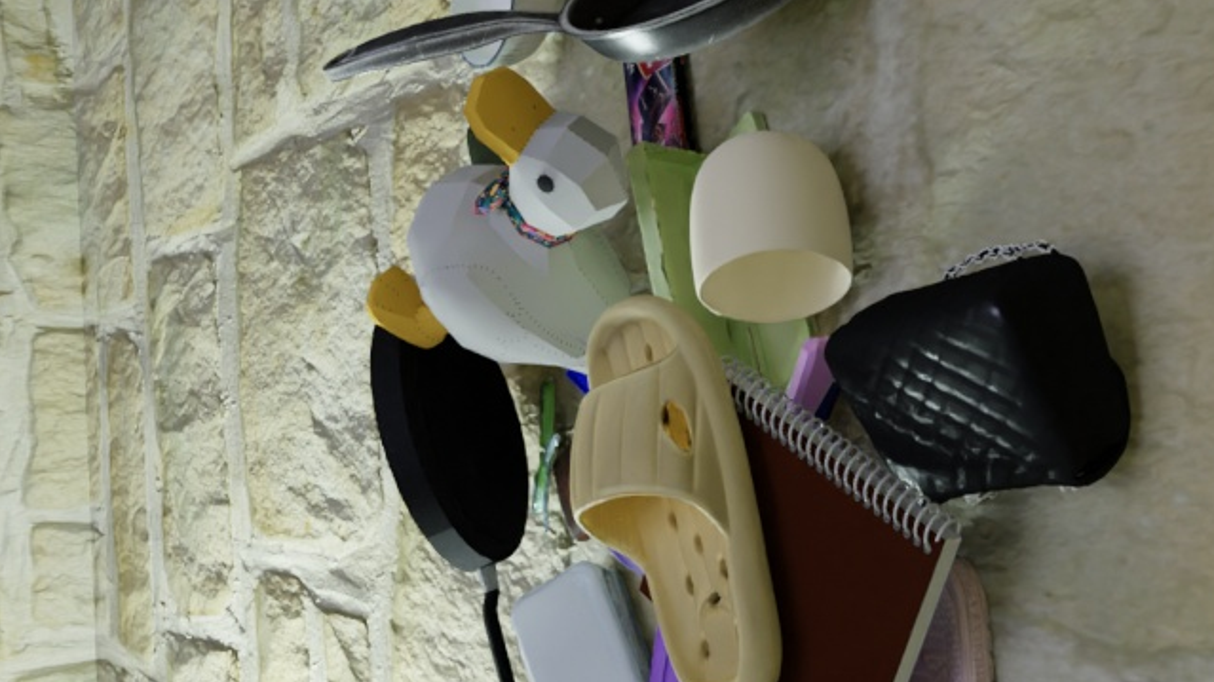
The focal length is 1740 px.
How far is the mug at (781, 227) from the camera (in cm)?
109.1
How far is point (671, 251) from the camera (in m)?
1.115
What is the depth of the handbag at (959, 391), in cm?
93.4
